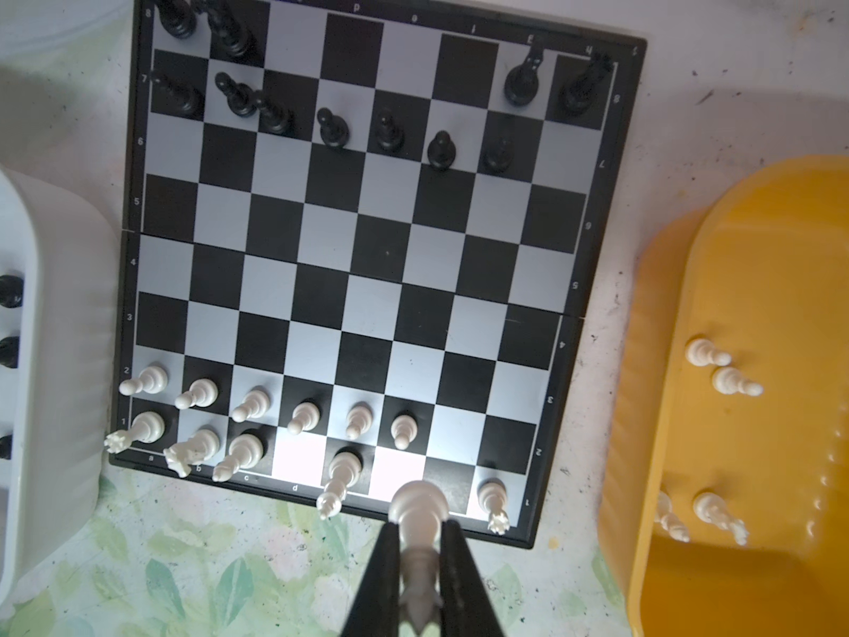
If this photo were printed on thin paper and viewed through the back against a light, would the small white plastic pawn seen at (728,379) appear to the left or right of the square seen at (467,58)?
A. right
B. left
B. left
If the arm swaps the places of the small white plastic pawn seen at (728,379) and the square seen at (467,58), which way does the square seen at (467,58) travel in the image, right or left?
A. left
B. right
B. right
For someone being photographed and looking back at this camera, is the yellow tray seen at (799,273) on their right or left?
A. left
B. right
A. left
